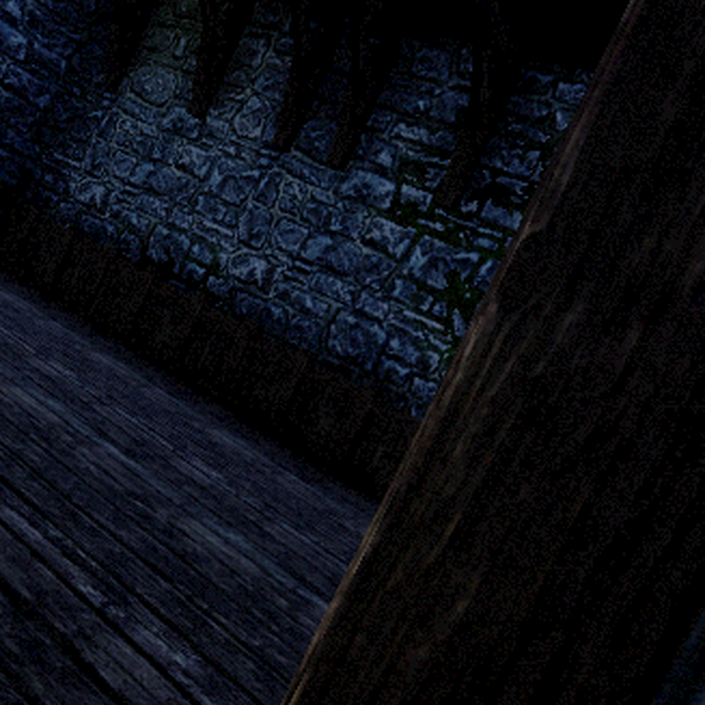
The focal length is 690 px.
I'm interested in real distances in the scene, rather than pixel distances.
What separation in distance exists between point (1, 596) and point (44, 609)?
15 centimetres

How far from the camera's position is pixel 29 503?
3479 millimetres

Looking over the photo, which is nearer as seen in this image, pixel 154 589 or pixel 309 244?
pixel 154 589

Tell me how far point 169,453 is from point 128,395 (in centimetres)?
158

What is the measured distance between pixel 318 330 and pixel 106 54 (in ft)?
19.6

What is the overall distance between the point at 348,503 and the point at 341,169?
436 centimetres

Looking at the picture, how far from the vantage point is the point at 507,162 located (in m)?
7.76

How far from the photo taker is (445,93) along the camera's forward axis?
8444 mm

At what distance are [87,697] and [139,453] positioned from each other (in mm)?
2988

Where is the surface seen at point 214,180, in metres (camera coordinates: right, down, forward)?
(-1.79, -2.25, 10.14)

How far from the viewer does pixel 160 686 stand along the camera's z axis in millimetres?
2395

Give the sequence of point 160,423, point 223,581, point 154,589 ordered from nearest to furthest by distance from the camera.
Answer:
point 154,589 → point 223,581 → point 160,423

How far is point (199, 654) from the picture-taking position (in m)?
2.71

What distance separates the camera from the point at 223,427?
7.30 m

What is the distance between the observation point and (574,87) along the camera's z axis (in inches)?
298

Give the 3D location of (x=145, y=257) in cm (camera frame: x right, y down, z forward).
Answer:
(-284, -124, 1051)

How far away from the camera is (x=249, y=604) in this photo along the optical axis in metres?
3.36

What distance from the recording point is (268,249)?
932 centimetres

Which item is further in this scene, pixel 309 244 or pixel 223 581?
pixel 309 244

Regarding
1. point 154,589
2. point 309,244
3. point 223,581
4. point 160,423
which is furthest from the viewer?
point 309,244

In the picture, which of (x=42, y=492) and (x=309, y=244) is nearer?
(x=42, y=492)

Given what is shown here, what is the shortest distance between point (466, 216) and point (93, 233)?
6.08 m

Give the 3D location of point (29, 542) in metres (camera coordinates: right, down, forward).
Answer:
(-1.37, 0.84, 3.09)
